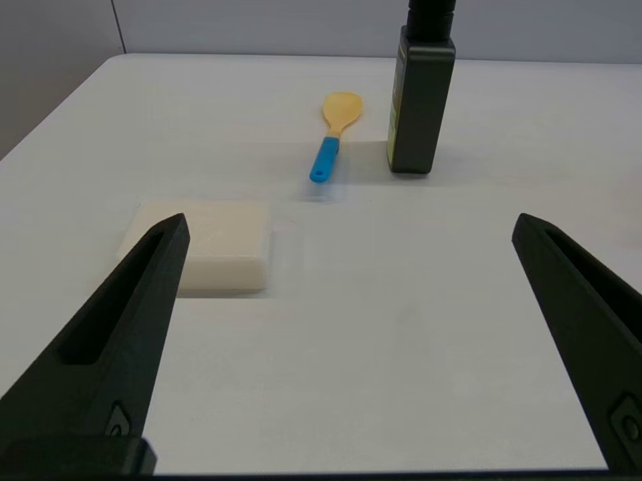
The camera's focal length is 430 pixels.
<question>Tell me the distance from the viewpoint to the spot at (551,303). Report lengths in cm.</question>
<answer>10.2 cm.</answer>
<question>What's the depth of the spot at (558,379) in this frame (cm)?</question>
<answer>21.5 cm.</answer>
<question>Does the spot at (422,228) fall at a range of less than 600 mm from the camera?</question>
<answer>Yes.</answer>
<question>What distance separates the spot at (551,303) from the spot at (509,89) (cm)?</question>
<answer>48.9 cm.</answer>
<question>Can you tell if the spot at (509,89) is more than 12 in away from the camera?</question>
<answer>Yes.</answer>
